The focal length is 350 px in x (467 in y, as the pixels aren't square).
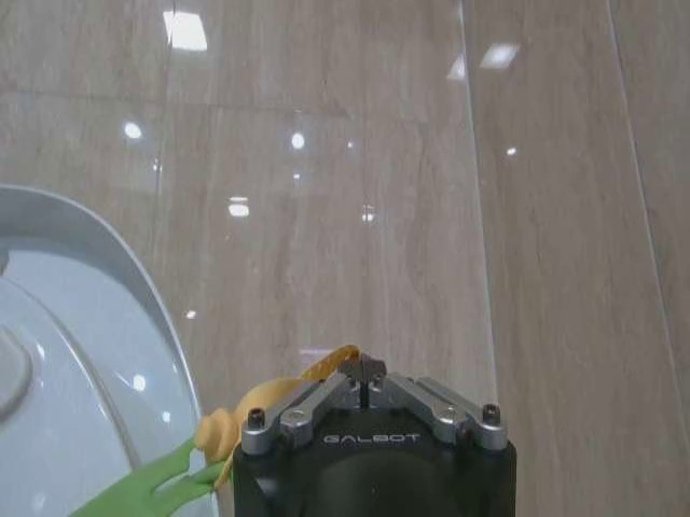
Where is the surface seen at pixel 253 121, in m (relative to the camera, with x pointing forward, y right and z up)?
(0.799, -0.216, 0.248)

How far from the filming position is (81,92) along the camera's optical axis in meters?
0.769

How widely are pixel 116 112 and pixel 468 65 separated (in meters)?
0.841

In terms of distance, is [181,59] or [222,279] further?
[181,59]

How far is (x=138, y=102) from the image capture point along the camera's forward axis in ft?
2.551

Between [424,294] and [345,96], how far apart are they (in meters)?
0.403

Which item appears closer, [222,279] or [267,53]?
[222,279]

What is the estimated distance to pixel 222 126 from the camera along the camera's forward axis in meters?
0.786

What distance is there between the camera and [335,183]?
0.798 m

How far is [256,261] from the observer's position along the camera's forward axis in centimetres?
74.0

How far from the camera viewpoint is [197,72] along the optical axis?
2.647ft

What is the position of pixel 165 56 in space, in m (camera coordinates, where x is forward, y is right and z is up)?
(0.805, -0.424, 0.364)

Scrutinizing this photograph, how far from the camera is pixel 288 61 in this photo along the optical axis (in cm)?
83.8

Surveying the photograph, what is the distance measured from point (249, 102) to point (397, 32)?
0.401 metres

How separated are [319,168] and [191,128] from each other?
0.294 meters

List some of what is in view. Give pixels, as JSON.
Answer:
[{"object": "strap", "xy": [221, 433]}]

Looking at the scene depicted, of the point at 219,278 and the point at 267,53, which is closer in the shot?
the point at 219,278

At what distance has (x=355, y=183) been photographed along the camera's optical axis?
0.803 m
